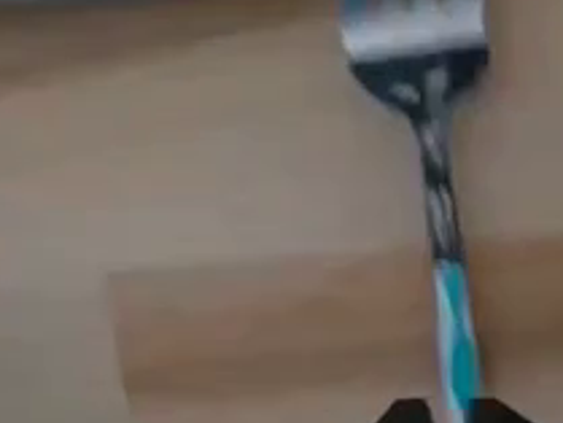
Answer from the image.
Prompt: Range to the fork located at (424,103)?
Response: 16.0 cm

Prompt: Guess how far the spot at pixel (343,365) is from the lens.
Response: 17.5 cm

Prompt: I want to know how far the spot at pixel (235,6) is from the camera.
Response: 17.6 cm

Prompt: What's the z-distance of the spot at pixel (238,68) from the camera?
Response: 17.7 cm

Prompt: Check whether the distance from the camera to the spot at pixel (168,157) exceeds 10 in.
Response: Nope

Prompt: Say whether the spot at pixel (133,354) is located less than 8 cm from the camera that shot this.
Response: Nope

